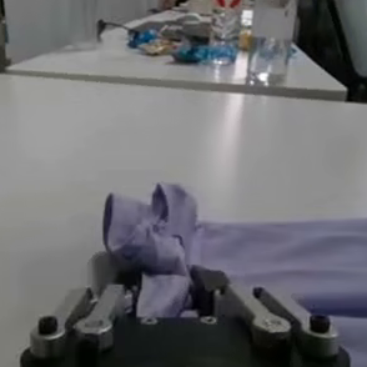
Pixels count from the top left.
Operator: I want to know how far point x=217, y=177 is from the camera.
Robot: About 35.8 centimeters from the camera.
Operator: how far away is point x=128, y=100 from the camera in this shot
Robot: Around 55.8 centimeters.
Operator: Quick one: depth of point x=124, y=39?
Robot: 113.2 centimeters or so.
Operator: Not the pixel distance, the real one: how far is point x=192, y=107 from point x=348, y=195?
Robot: I'd say 25.3 centimeters.
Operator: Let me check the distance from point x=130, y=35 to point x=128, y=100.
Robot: 69.0 centimeters
